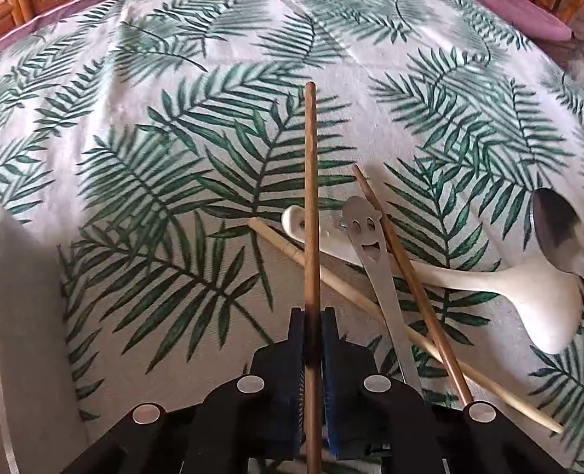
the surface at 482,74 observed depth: 10 inches
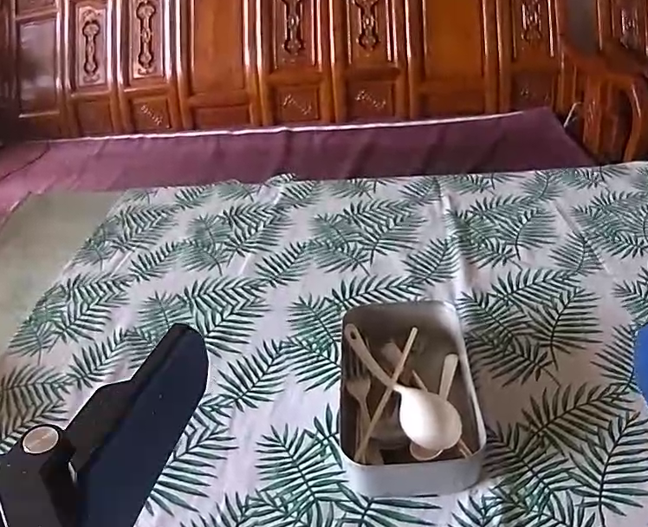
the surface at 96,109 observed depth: 64 inches
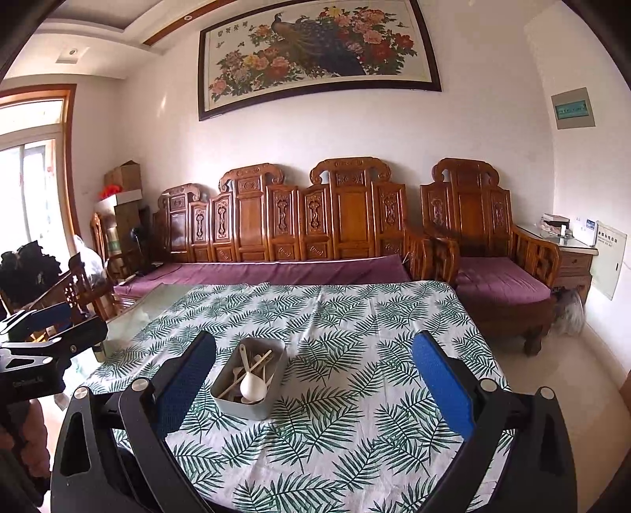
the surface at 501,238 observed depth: 51 inches
